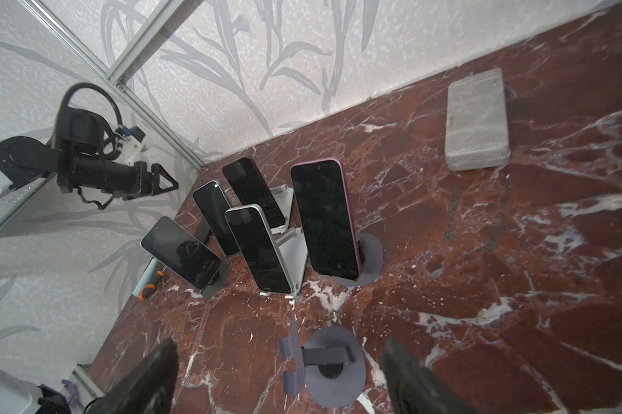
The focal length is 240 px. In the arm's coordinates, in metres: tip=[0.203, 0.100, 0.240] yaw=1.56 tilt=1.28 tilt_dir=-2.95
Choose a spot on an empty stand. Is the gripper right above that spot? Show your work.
Empty stand: pixel (331, 361)
Where the gripper would land: (414, 413)
Gap right in the image: about -0.068 m
Gap up in the image: about 0.046 m
Image right, in the arm's axes = (cos(yaw), sin(yaw)) = (cos(1.56), sin(1.56)) = (0.011, 1.000)
Image up, in the arm's axes = (-sin(yaw), cos(yaw)) = (-1.000, 0.011)
Move = gap right * image right + gap up * image up = -0.068 * (0.011, 1.000) + 0.046 * (-1.000, 0.011) = (-0.047, -0.067) m
Target = tip + move = (0.203, 0.100) + (-0.047, -0.067) = (0.156, 0.033) m
Distance to move = sqrt((-0.047)^2 + (-0.067)^2) = 0.082 m
Lined up (within 0.02 m)? 0.082 >= 0.02, so no
